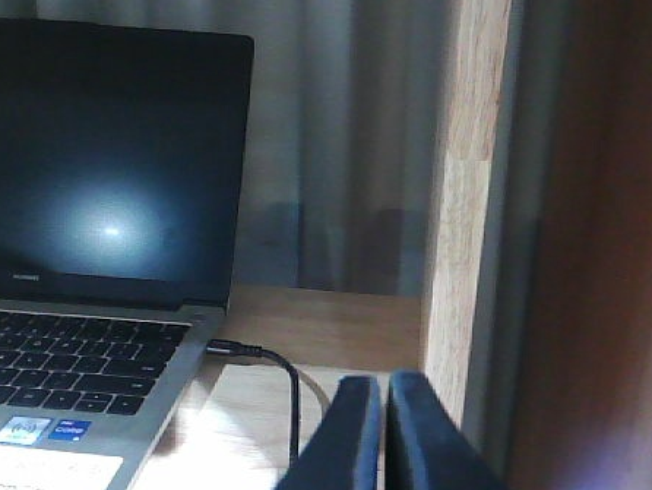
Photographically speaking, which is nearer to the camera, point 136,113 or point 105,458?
point 105,458

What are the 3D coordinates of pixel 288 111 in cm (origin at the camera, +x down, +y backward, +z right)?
(-12.1, -65.8, -3.3)

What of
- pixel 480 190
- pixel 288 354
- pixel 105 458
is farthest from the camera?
pixel 288 354

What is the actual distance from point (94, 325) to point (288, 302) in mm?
159

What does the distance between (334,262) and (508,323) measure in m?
0.193

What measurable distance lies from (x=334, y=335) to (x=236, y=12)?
290 mm

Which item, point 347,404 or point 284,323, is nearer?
point 347,404

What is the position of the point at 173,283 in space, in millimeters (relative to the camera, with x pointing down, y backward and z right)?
(29, -563, -116)

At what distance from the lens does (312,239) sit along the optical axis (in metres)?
0.706

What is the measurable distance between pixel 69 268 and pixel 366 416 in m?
0.511

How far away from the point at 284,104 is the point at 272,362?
25.1cm

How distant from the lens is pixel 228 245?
22.19 inches

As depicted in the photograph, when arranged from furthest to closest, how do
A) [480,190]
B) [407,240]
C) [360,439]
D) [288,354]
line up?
[407,240], [288,354], [480,190], [360,439]

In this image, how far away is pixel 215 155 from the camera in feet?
1.865

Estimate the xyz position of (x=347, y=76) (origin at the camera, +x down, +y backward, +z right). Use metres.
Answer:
(-0.152, -0.649, 0.020)

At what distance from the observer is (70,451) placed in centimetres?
40.1

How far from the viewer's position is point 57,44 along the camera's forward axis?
583mm

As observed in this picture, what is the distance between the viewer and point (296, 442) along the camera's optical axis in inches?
16.49

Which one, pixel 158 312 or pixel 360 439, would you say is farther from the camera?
pixel 158 312

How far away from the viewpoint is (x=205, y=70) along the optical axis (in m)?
0.576

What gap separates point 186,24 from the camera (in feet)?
2.059

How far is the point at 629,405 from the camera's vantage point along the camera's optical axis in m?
0.473

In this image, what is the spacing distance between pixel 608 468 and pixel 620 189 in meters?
0.205
